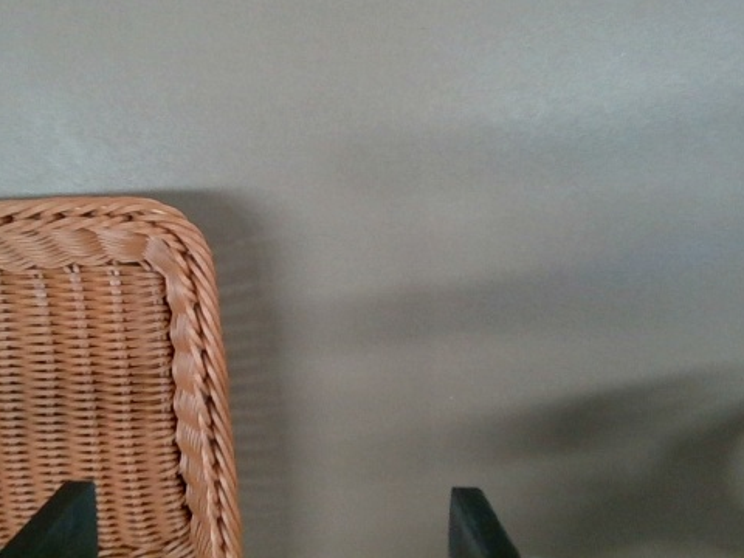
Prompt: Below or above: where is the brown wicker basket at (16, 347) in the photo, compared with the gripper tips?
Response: Above.

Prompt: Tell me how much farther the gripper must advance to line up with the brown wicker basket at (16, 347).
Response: 6.9 in.

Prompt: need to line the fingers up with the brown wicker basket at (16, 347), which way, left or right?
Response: Left.

